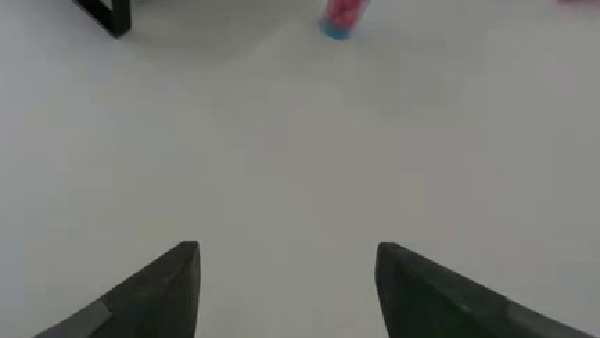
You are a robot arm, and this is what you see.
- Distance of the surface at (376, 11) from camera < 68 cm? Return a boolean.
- True
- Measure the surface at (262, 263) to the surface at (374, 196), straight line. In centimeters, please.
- Just about 7.2 cm.
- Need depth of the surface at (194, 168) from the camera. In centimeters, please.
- 21.4 cm, roughly.
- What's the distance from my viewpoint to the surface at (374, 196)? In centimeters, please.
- 23.8 cm or so.
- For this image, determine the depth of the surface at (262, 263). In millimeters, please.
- The camera is 203 mm from the surface at (262, 263).
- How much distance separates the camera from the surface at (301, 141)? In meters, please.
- About 0.240 m from the camera.
